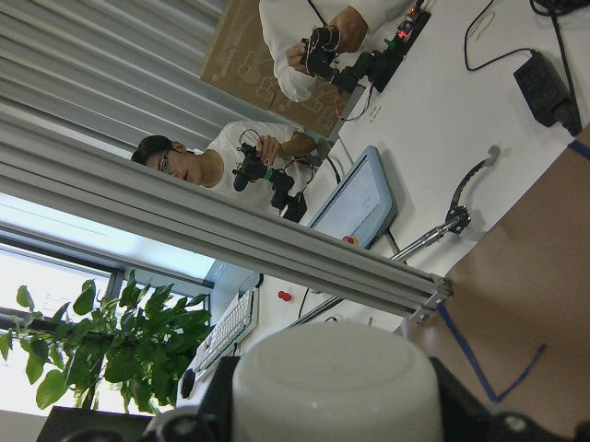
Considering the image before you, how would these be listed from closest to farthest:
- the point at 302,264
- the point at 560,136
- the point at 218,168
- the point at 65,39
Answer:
the point at 302,264 < the point at 560,136 < the point at 218,168 < the point at 65,39

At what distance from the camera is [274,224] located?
447 millimetres

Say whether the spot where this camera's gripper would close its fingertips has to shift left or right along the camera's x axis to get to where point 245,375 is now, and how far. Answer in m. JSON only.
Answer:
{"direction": "left", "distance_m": 0.026}

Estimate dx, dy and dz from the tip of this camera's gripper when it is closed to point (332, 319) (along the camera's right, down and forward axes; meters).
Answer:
(0.062, 0.148, 0.731)

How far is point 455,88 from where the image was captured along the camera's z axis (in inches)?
31.31

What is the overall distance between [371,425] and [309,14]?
1.396 meters

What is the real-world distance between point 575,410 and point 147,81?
10.813 ft

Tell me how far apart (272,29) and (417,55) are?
2.043 feet

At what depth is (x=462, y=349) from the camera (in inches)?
19.94

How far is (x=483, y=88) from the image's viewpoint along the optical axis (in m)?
0.731

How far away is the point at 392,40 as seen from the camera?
3.377 feet

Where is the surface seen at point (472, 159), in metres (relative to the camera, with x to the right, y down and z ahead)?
(0.286, -0.100, 0.699)

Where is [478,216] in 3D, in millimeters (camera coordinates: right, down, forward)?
(275, -6, 647)

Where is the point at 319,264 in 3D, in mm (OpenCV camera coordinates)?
(25, 49, 478)

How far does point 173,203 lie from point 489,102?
21.98 inches

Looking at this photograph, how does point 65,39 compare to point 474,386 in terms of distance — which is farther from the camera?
point 65,39

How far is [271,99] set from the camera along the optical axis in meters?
2.852

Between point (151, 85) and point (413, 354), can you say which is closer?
point (413, 354)

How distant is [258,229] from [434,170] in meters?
0.451

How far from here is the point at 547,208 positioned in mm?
470

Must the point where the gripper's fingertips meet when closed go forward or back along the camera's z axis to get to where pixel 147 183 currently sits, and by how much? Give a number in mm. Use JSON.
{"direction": "forward", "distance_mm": 233}

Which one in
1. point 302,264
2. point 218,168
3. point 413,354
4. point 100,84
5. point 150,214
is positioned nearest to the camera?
point 413,354

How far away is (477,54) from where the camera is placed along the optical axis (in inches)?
30.36

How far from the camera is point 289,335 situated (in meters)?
0.136

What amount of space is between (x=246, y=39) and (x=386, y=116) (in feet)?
6.411

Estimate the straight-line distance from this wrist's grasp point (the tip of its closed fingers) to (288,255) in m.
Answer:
0.304

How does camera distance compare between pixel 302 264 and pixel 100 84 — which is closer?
pixel 302 264
